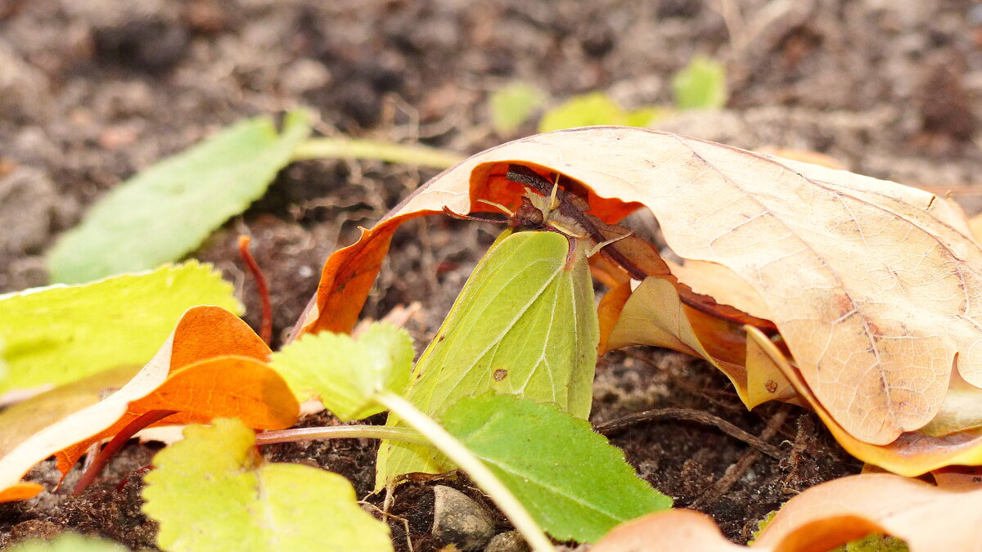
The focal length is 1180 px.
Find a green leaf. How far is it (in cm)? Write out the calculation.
Location: (176, 201)
Opposite edges: (52, 276), (308, 123)
Span in pixels = √((308 - 52)² + (276 - 123)²) = 298 px
Actual span ≈ 4.4 cm
Depth = focal length · actual span / span in pixels = 1180 · 4.4 / 298 = 17.4 cm
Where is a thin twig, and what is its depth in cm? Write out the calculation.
Location: (693, 419)
Opposite edges: (599, 424), (780, 450)
Span in pixels = √((780 - 599)² + (450 - 424)²) = 183 px
Actual span ≈ 2.0 cm
Depth = focal length · actual span / span in pixels = 1180 · 2.0 / 183 = 12.9 cm
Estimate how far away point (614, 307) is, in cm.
12.4
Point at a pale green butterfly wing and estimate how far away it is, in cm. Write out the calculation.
Location: (506, 340)
Opposite edges: (375, 483), (583, 258)
Span in pixels = √((583 - 375)² + (483 - 258)²) = 306 px
Actual span ≈ 3.0 cm
Depth = focal length · actual span / span in pixels = 1180 · 3.0 / 306 = 11.6 cm
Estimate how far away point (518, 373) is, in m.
0.12
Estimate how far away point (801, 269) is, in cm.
10.5
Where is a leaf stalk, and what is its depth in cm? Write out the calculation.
Location: (340, 433)
Opposite edges: (255, 437), (424, 437)
Span in pixels = 424 - 255 = 169 px
Actual span ≈ 1.5 cm
Depth = focal length · actual span / span in pixels = 1180 · 1.5 / 169 = 10.5 cm
